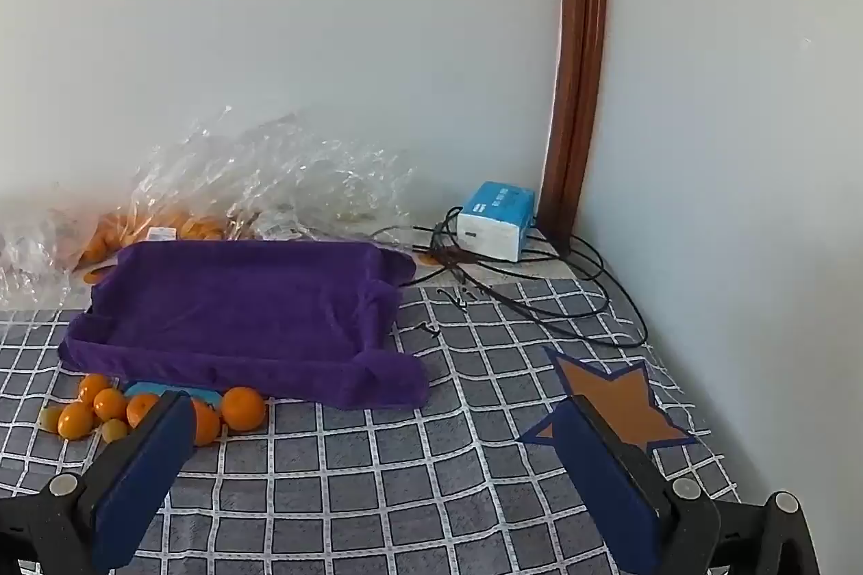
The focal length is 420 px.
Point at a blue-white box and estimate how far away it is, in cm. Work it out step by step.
Location: (496, 218)
Edges: (461, 210), (528, 228)
Apparent size = √((528 − 461)² + (228 − 210)²) = 69 px
Actual size ≈ 9.3 cm
Distance from the camera = focal length × actual size / apparent size = 420 × 9.3 / 69 = 56.6 cm
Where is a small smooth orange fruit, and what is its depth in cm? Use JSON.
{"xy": [242, 406], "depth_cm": 32.9}
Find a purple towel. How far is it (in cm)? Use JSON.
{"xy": [295, 320], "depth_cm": 44.8}
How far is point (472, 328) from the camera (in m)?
0.44
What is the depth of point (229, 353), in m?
0.41
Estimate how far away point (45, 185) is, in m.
0.57
